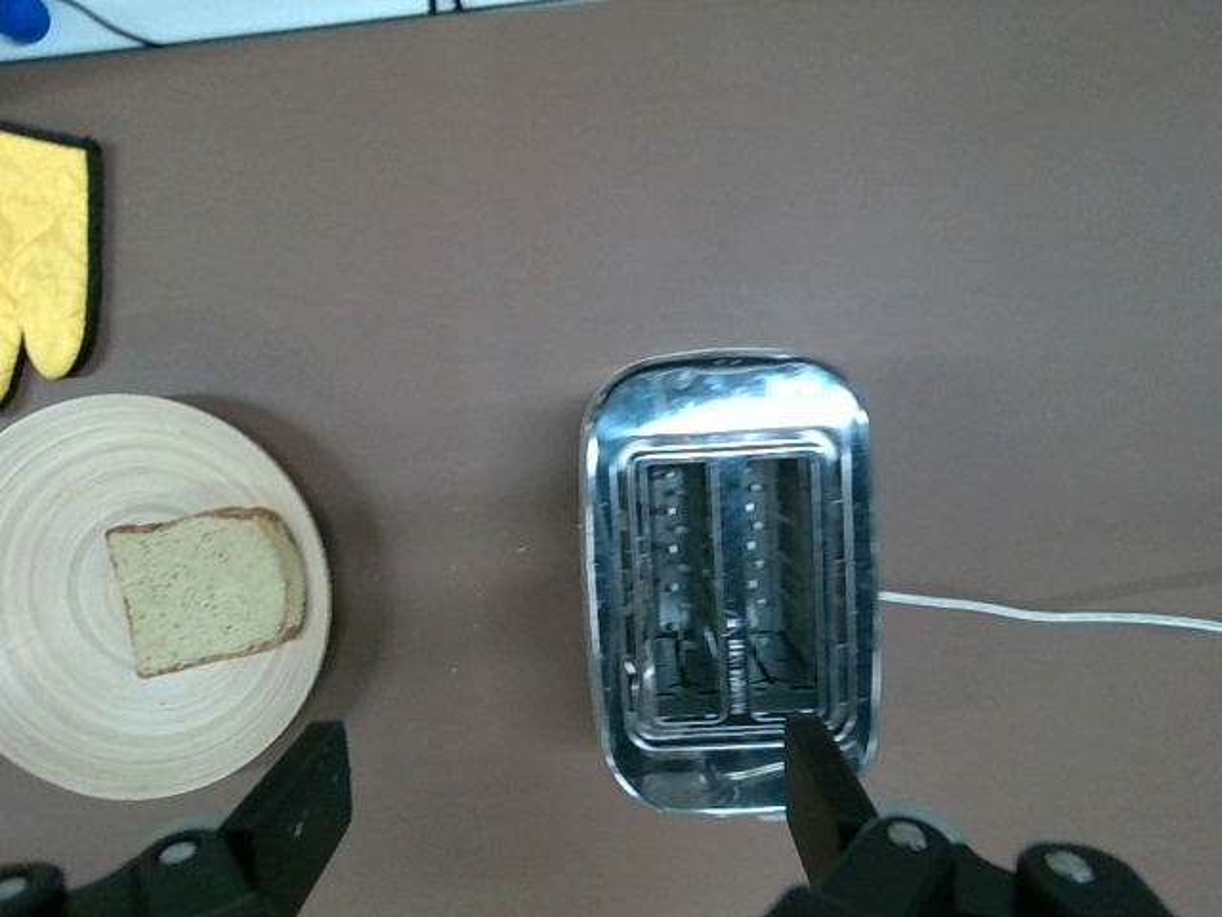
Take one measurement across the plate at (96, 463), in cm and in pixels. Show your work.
Physical size ≈ 30.0 cm
Edges: (165, 400), (165, 795)
Apparent size = 795 − 400 = 395 px
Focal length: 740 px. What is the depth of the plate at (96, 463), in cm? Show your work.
Distance = focal length × physical size / apparent size = 740 × 30.0 / 395 = 56.2 cm
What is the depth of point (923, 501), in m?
0.557
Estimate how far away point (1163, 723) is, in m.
0.562
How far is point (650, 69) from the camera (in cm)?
54.5
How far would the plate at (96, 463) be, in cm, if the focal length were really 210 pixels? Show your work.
Distance = focal length × physical size / apparent size = 210 × 30.0 / 395 = 15.9 cm
